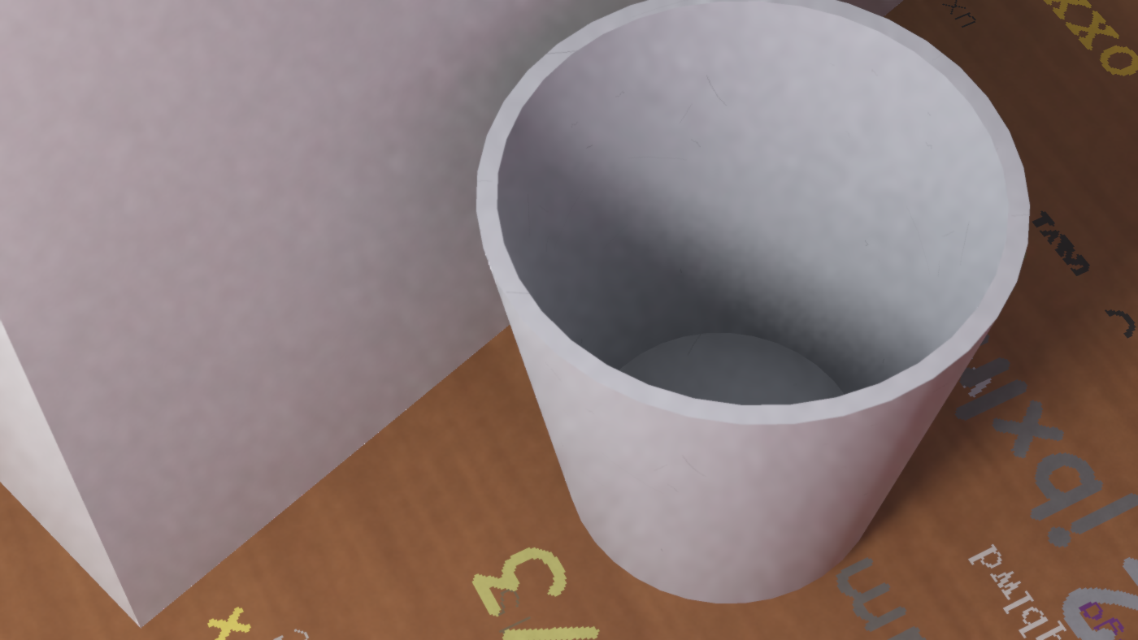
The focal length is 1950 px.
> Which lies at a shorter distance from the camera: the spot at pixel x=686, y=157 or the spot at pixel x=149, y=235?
spot at pixel x=149, y=235
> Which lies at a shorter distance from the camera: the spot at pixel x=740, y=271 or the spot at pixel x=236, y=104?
spot at pixel x=236, y=104
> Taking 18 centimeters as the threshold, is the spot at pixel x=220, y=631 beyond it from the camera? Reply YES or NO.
YES.
